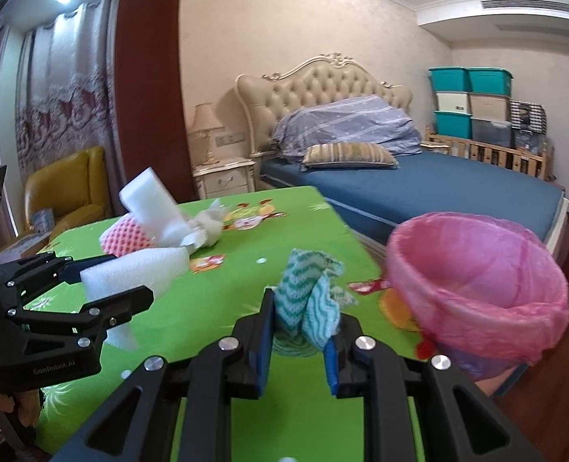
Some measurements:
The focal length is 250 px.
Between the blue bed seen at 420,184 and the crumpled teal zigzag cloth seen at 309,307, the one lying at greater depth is the blue bed.
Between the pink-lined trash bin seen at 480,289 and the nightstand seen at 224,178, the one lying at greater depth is the nightstand.
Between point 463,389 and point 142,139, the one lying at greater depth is point 142,139.
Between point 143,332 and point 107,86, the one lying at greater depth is point 107,86.
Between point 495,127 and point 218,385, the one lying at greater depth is point 495,127.
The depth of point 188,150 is 0.86 m.
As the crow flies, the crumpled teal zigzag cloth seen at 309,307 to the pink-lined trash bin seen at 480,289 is 0.36 m.
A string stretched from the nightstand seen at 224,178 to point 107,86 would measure 1.25 m.
